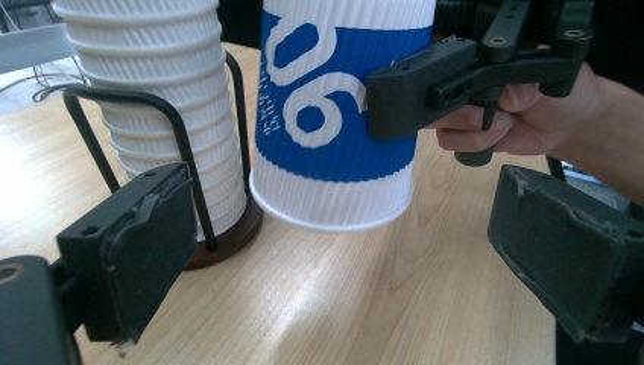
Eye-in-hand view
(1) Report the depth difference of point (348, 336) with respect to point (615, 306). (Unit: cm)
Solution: 14.1 cm
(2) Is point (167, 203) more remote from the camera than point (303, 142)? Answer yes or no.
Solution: no
